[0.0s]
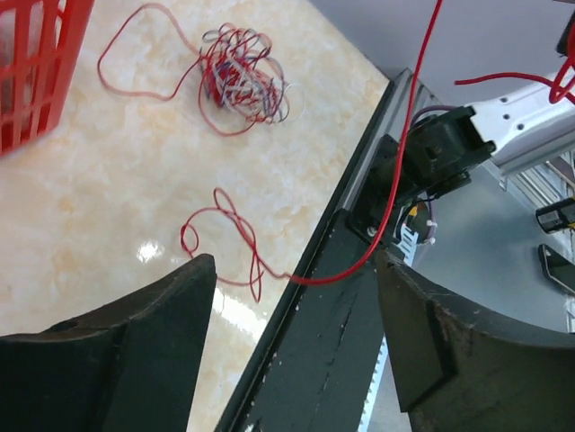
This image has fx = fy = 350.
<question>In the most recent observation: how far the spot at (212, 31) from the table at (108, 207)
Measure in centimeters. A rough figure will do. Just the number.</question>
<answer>28</answer>
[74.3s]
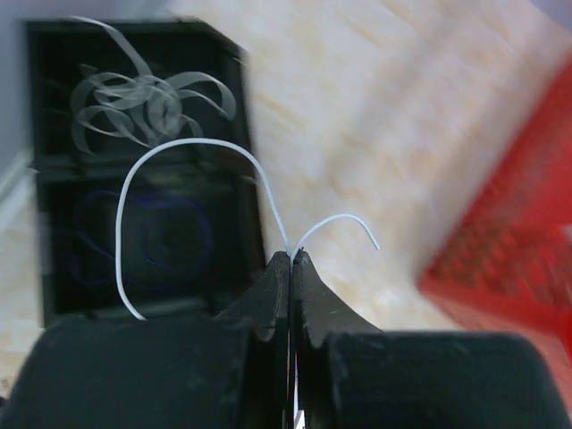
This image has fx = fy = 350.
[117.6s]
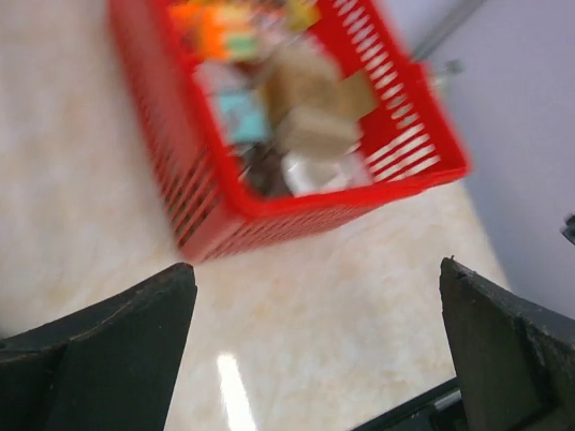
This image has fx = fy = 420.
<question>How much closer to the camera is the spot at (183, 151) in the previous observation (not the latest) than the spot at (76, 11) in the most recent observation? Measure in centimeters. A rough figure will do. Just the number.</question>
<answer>32</answer>
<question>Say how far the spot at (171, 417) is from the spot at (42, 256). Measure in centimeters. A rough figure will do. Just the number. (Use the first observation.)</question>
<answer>23</answer>
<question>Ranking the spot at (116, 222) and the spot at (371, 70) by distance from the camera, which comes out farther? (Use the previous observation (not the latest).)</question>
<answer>spot at (371, 70)</answer>
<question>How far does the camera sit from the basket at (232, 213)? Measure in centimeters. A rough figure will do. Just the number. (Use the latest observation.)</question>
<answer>33</answer>
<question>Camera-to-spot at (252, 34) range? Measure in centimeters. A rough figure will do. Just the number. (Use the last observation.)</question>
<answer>58</answer>
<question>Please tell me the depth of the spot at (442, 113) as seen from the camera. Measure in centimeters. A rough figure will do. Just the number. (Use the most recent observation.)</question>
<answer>50</answer>
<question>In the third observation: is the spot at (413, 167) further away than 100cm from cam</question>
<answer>No.</answer>
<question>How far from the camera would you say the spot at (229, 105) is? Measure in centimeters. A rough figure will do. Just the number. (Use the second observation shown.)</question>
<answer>33</answer>
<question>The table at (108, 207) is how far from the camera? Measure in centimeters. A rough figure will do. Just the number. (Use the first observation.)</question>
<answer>31</answer>
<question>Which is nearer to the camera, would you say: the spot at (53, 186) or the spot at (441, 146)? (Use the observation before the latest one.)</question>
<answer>spot at (53, 186)</answer>
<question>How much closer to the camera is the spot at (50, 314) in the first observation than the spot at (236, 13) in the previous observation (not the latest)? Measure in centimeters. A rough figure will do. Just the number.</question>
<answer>12</answer>
